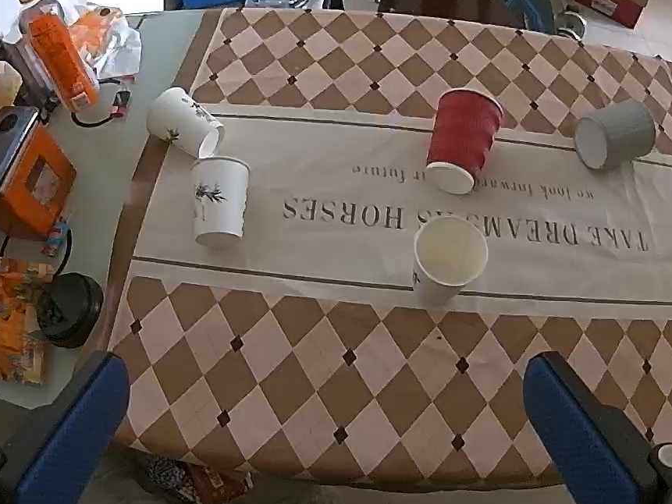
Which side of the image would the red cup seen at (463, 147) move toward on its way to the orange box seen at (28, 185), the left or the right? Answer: Left
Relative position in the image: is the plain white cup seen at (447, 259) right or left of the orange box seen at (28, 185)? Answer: Right
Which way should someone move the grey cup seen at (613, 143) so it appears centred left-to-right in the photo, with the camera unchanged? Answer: Left
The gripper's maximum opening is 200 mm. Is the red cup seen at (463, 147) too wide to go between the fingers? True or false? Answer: False
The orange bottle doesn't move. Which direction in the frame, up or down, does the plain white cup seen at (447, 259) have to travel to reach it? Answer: Up
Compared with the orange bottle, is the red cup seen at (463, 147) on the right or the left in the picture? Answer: Right
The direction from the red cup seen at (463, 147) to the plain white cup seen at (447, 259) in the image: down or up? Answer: Down
